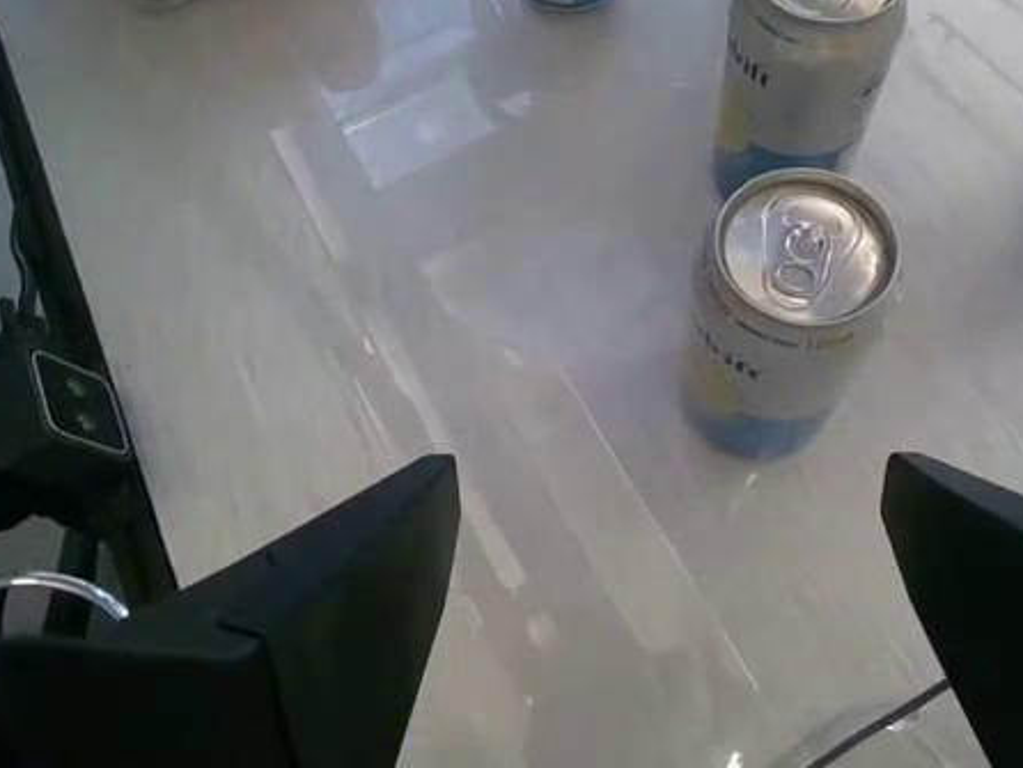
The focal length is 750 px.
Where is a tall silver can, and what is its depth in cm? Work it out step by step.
Position in the image: (817, 8)
Opposite edges: (726, 60), (884, 78)
Apparent span = sqrt((884 - 726)^2 + (78 - 60)^2) = 159 px
True span: about 6.0 cm
Depth = focal length * true span / apparent span = 750 * 6.0 / 159 = 28.3 cm
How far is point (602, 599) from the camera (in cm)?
30.4
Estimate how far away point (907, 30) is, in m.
0.416
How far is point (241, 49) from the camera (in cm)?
44.1
